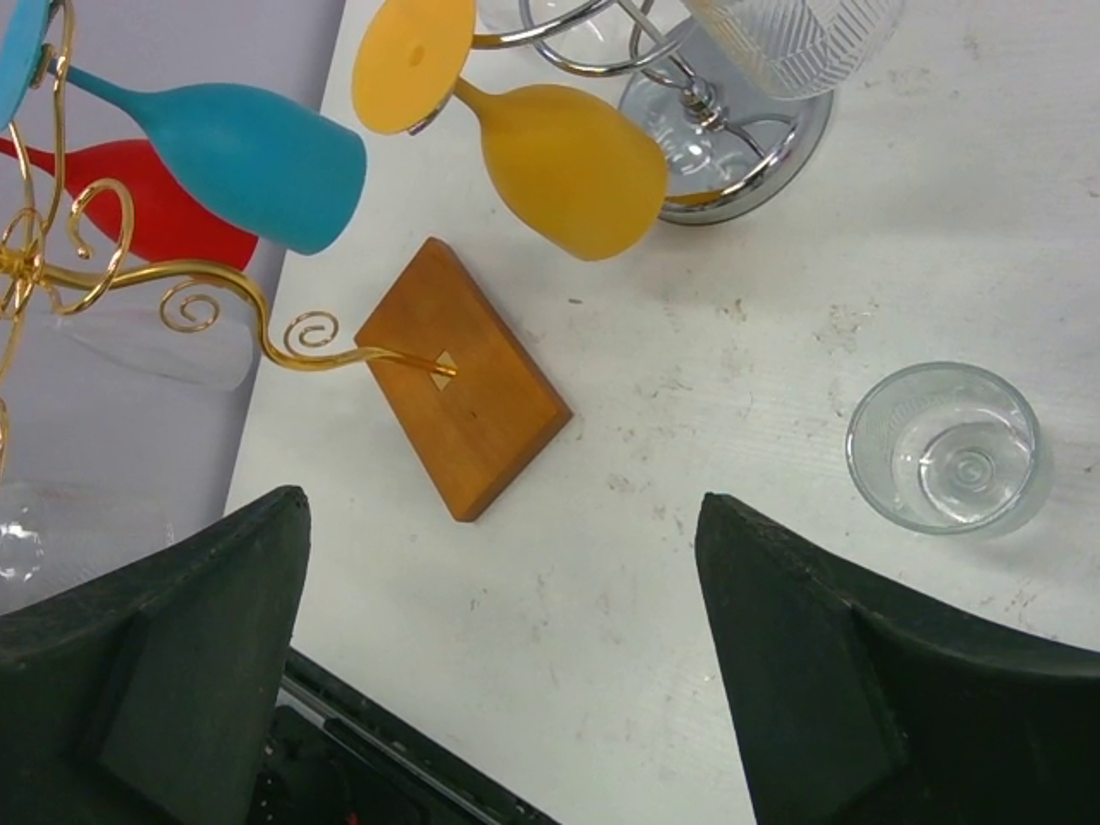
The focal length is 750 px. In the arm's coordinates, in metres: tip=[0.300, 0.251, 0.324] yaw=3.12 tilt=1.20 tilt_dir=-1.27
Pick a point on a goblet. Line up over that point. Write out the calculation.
Goblet: at (57, 533)
Spot straight below the gripper: (886, 546)
Offset right in the image ≈ -0.289 m
Offset up in the image ≈ 0.004 m
Image right, in the arm's axes = (cos(yaw), sin(yaw)) = (cos(3.12), sin(3.12)) = (-1.000, 0.022)
Image up, in the arm's axes = (-sin(yaw), cos(yaw)) = (-0.022, -1.000)
Move = offset right · image right + offset up · image up = -0.289 · (-1.000, 0.022) + 0.004 · (-0.022, -1.000) = (0.289, -0.010) m
Goal = tip + move = (0.300, 0.251) + (0.289, -0.010) = (0.589, 0.241) m
Distance to move = √(0.289² + (-0.010)²) = 0.289 m
Already lined up (within 0.02 m)? 0.289 ≥ 0.02, so no
